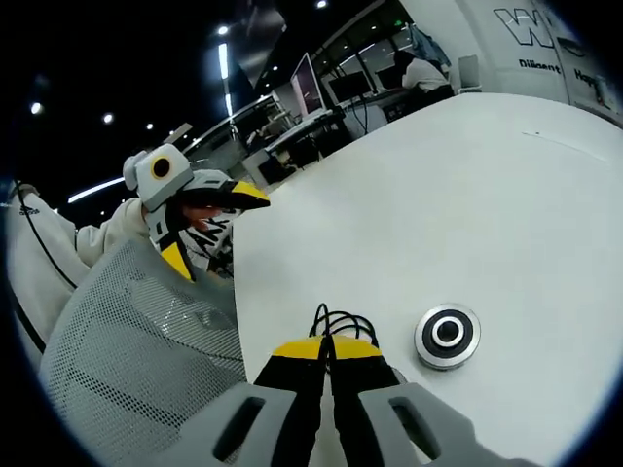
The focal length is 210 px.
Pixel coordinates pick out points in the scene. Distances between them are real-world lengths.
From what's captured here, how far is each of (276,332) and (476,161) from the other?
0.339 meters

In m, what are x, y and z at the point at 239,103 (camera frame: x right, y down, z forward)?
(-1.799, -3.078, 3.696)

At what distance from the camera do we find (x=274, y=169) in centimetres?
336.3

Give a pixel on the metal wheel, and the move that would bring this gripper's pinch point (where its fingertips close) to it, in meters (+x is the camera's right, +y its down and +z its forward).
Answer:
[447, 336], offset (0.069, -0.007, -0.034)

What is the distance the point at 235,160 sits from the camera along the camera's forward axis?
416.5 cm

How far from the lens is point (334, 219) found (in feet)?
0.935

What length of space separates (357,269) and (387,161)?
0.825ft

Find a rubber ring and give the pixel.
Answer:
(319, 317)

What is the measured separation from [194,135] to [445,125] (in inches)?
207.37

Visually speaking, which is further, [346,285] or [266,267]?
[266,267]

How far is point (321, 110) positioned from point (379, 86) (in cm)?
338.9

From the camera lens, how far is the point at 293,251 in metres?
0.273

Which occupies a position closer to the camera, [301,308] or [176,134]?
[301,308]

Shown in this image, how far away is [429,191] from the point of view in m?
0.229

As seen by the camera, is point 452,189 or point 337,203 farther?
point 337,203

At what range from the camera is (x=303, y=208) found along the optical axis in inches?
14.43

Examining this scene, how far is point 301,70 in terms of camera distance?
60.2 cm

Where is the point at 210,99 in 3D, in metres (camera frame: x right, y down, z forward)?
(-2.256, -2.902, 3.124)

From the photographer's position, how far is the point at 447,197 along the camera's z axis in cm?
20.4
